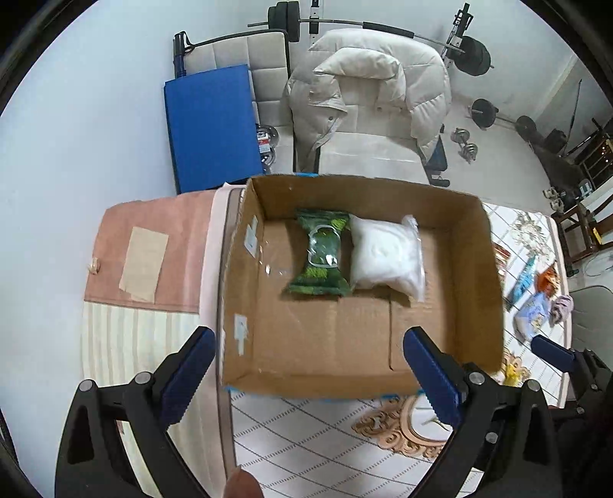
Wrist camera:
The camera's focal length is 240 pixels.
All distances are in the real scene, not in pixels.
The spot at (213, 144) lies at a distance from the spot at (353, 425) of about 0.825 m.
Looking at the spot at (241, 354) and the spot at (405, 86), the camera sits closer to the spot at (241, 354).
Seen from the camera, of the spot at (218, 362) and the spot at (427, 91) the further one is the spot at (427, 91).
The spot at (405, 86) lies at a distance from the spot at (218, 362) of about 0.918 m.
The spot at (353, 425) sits 0.288 m from the camera.
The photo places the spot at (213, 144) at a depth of 0.664 m.
